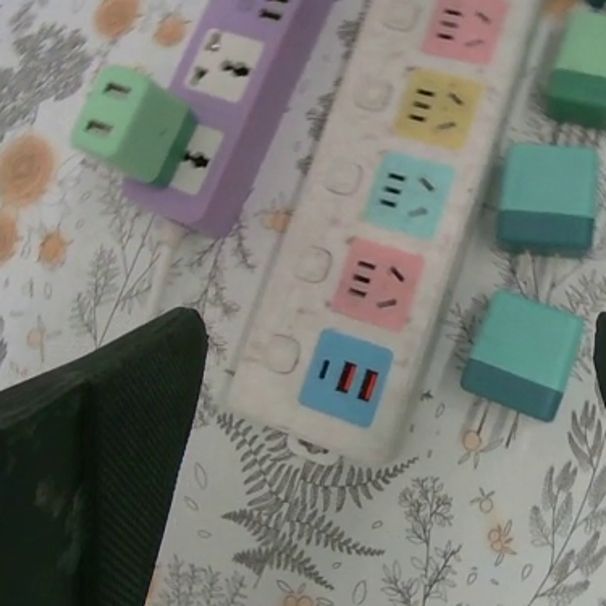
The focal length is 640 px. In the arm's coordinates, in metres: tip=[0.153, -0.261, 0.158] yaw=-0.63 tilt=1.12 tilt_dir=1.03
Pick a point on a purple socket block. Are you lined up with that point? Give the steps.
Purple socket block: pixel (248, 122)
Spot straight below the gripper: (464, 361)
Gap right in the image ≈ -0.099 m
Gap up in the image ≈ 0.114 m
Image right, in the arm's axes = (cos(yaw), sin(yaw)) = (cos(-0.63), sin(-0.63)) = (0.808, -0.589)
Image up, in the arm's axes = (-sin(yaw), cos(yaw)) = (0.589, 0.808)
Move = gap right × image right + gap up × image up = -0.099 × (0.808, -0.589) + 0.114 × (0.589, 0.808) = (-0.013, 0.150) m
New position = tip + move = (0.153, -0.261) + (-0.013, 0.150) = (0.140, -0.111) m
Distance to move = √((-0.013)² + 0.150²) = 0.151 m
Lined up (within 0.02 m)? 0.151 ≥ 0.02, so no
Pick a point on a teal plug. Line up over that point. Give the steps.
Teal plug: pixel (133, 125)
Spot straight below the gripper: (464, 361)
Gap right in the image ≈ -0.129 m
Gap up in the image ≈ 0.095 m
Image right, in the arm's axes = (cos(yaw), sin(yaw)) = (cos(-0.63), sin(-0.63)) = (0.808, -0.589)
Image up, in the arm's axes = (-sin(yaw), cos(yaw)) = (0.589, 0.808)
Move = gap right × image right + gap up × image up = -0.129 × (0.808, -0.589) + 0.095 × (0.589, 0.808) = (-0.048, 0.153) m
New position = tip + move = (0.153, -0.261) + (-0.048, 0.153) = (0.105, -0.108) m
Distance to move = √((-0.048)² + 0.153²) = 0.160 m
Lined up before moving (within 0.02 m)? 0.160 ≥ 0.02, so no
